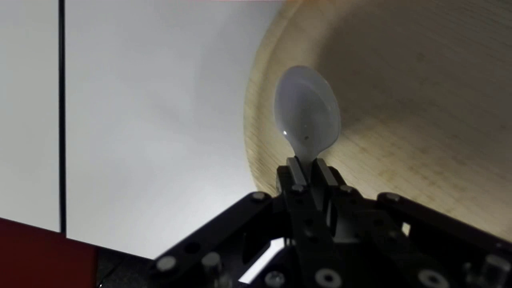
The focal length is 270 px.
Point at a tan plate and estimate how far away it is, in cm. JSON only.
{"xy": [411, 57], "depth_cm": 19.6}
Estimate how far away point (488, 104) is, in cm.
18.7
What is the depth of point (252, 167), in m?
0.232
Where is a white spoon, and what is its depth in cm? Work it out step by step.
Location: (306, 112)
Edges: (282, 133), (336, 101)
Apparent size = sqrt((336 - 282)**2 + (133 - 101)**2) = 63 px
Real size ~ 3.8 cm
Depth = focal length * real size / apparent size = 270 * 3.8 / 63 = 16.3 cm
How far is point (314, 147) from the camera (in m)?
0.168
